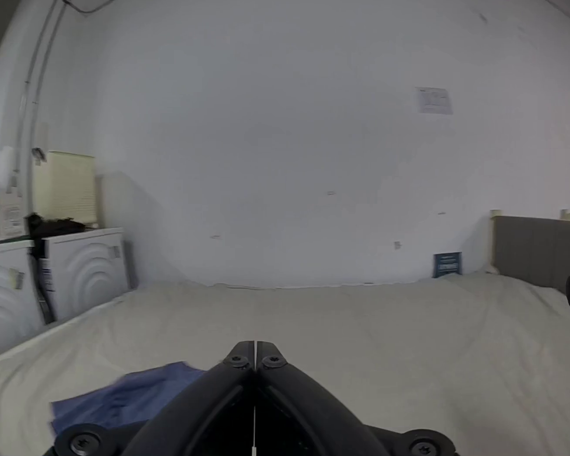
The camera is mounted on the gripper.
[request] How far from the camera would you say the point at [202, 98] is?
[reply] 4.3 ft.
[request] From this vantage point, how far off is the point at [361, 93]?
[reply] 3.9 ft.
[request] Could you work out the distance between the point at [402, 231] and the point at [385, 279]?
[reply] 0.9 ft.
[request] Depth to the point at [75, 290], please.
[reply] 2.9 ft.
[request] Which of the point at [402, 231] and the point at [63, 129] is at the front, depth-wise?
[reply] The point at [402, 231].
